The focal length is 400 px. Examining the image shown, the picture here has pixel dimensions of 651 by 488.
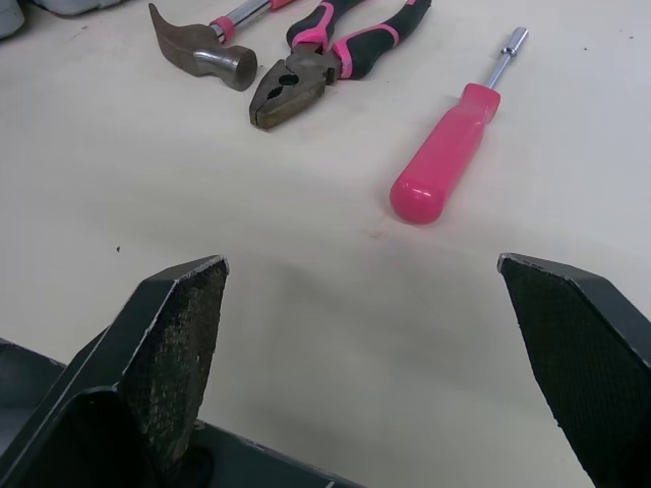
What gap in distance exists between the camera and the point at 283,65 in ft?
0.64

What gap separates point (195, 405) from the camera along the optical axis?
0.251 feet

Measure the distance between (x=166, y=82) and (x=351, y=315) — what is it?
0.499ft

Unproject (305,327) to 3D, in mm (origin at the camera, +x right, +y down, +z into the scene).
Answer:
(-7, 27, 128)

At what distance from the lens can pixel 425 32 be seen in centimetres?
24.5

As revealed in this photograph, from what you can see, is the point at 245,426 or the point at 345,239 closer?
the point at 245,426

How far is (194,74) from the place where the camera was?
0.673 ft

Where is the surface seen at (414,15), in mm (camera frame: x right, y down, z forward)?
(51, -133, 231)

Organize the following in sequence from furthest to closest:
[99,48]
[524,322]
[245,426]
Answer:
[99,48]
[245,426]
[524,322]

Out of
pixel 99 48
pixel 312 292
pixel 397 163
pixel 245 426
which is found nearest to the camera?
pixel 245 426

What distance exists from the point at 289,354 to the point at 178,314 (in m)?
0.06

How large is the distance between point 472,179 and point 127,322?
0.505 feet

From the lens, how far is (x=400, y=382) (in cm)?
11.9

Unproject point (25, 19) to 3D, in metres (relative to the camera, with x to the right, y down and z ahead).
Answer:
(-0.168, -0.125, 0.222)

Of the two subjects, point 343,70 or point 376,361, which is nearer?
point 376,361

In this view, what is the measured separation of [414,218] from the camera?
0.508 feet

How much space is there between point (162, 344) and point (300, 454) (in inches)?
2.53

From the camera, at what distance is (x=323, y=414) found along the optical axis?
11.4 cm

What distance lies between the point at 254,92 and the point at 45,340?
14.1 cm

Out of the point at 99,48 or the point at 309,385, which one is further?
the point at 99,48

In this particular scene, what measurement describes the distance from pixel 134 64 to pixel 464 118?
6.59 inches

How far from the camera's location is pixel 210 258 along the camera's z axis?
0.307ft

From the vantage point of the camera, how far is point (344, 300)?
13.6cm
